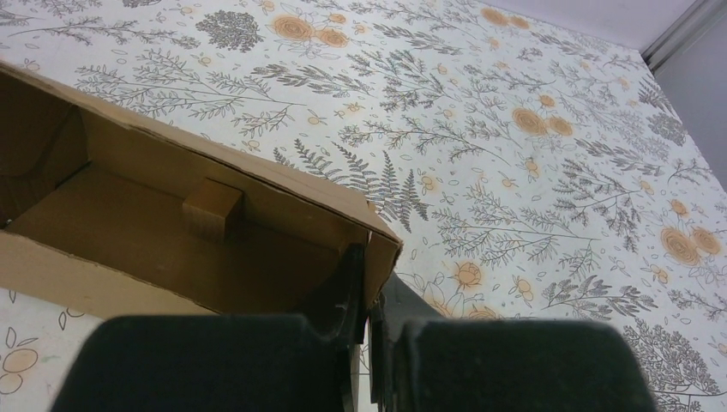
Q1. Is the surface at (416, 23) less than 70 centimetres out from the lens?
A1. Yes

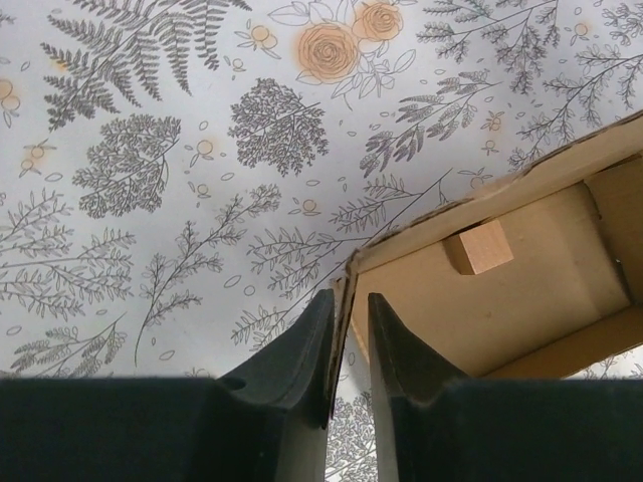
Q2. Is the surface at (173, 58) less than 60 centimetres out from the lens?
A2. Yes

